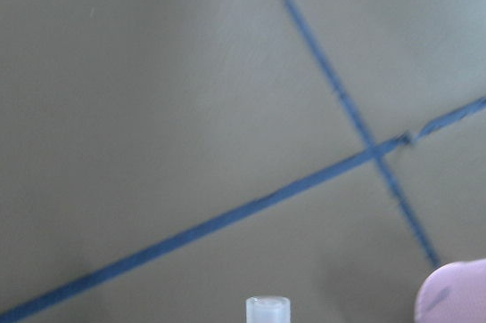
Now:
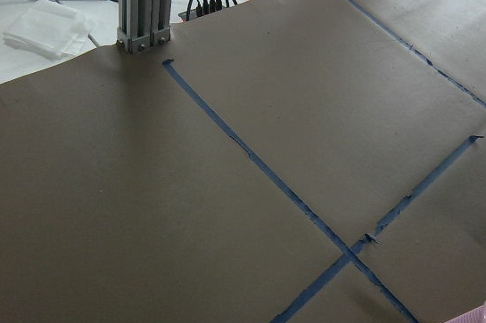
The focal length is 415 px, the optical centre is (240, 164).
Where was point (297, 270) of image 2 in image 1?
[296, 154]
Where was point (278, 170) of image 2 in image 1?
[314, 29]
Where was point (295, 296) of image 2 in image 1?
[283, 184]
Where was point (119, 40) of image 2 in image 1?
out of view
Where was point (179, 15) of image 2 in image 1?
out of view
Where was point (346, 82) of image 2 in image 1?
out of view
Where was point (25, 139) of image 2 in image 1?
out of view
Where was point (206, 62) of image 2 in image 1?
out of view
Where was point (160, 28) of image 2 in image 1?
out of view
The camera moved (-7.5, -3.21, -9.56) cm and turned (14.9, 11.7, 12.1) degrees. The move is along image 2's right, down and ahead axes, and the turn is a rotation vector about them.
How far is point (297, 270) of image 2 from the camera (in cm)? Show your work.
In image 1: (296, 154)
Lens distortion: small
With the camera's turn undone = (296, 154) rotated by (-14.9, -11.7, -12.1) degrees = (220, 260)
Shift in x = 220 − 297 = -77 px
Pixels from centre = 220 − 240 = -20 px
Depth = (focal length × move right − pixels from centre × move ahead) ÷ shift = (415 × (-7.5) − (-20) × (-9.56)) ÷ (-77) = (-3112.5 − 191.2) ÷ (-77) = -3303.7 ÷ (-77) = 42.9 cm
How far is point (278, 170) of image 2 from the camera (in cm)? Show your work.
In image 1: (314, 29)
Lens distortion: small
With the camera's turn undone = (314, 29) rotated by (-14.9, -11.7, -12.1) degrees = (210, 139)
Shift in x = 210 − 278 = -68 px
Pixels from centre = 210 − 240 = -30 px
Depth = (focal length × move right − pixels from centre × move ahead) ÷ shift = (415 × (-7.5) − (-30) × (-9.56)) ÷ (-68) = (-3112.5 − 286.8) ÷ (-68) = -3399.3 ÷ (-68) = 50.0 cm
